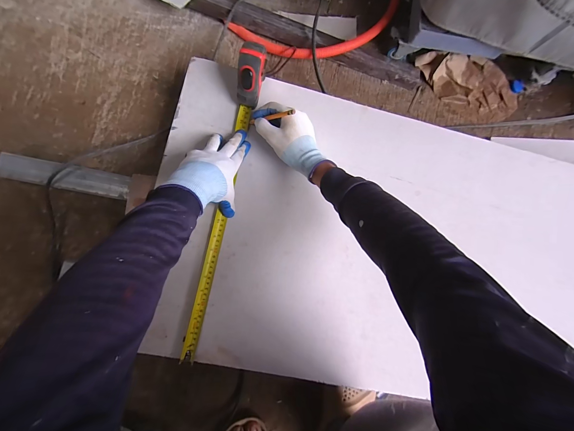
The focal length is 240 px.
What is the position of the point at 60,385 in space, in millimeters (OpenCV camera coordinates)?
(-138, 104, 148)

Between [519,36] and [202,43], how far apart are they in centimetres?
68.9

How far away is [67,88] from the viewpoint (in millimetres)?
557

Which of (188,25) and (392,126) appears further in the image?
(188,25)

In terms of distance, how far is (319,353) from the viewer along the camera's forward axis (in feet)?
1.510

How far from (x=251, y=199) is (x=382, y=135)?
0.306m

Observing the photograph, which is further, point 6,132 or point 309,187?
point 6,132

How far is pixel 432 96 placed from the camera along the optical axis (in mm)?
628

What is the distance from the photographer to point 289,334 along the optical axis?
45.9 centimetres

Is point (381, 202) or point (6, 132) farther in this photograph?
point (6, 132)

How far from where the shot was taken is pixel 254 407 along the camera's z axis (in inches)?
21.89

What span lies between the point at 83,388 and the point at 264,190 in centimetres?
36.5

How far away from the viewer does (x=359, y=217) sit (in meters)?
0.336

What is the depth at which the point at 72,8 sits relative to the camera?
0.564 metres

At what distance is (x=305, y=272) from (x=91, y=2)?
0.789 metres

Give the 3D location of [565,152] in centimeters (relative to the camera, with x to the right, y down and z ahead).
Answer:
(72.7, -16.4, 63.7)

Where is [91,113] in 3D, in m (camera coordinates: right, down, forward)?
(-0.445, -0.231, 0.555)

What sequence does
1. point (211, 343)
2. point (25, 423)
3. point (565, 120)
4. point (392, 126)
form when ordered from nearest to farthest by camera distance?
point (25, 423) < point (211, 343) < point (392, 126) < point (565, 120)

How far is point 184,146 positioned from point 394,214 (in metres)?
0.406

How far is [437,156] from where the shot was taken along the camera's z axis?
49.9 cm

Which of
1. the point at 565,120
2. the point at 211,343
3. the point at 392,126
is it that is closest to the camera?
the point at 211,343

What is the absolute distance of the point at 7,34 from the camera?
1.811 ft

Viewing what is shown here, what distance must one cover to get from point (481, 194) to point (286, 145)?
429 millimetres
